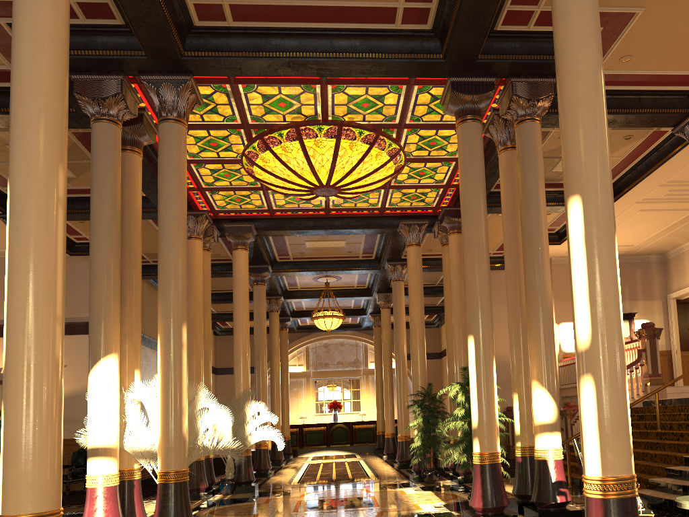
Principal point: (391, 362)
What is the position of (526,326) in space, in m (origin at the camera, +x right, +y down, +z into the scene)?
(1.97, -0.53, 8.52)

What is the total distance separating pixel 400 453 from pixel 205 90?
10708 millimetres

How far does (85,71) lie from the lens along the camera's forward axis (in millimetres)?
7279

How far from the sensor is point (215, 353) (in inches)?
1129

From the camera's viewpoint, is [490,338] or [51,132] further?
[490,338]

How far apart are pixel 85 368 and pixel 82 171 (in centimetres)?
613

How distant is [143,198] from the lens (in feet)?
39.2

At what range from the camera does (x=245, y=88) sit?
831 centimetres

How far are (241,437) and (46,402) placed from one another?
28.4ft

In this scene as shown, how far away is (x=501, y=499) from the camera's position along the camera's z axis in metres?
7.36

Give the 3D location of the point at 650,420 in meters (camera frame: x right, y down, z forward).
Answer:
(5.25, 1.16, 11.78)

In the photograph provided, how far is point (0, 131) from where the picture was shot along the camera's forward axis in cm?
912

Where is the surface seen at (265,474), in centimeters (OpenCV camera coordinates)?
(-334, 301, 1583)

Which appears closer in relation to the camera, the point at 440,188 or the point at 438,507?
the point at 438,507

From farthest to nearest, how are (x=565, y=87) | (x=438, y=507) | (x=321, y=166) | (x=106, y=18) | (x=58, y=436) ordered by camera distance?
(x=321, y=166) → (x=438, y=507) → (x=106, y=18) → (x=565, y=87) → (x=58, y=436)

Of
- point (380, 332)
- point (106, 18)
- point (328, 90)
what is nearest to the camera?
point (106, 18)

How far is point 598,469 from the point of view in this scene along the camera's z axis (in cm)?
411

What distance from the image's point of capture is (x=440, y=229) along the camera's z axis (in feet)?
44.0

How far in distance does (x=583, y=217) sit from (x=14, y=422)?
4082mm

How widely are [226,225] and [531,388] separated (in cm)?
828

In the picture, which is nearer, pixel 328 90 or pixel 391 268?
pixel 328 90

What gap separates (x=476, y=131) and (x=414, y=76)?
1094 millimetres

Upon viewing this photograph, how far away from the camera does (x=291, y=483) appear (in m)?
13.9
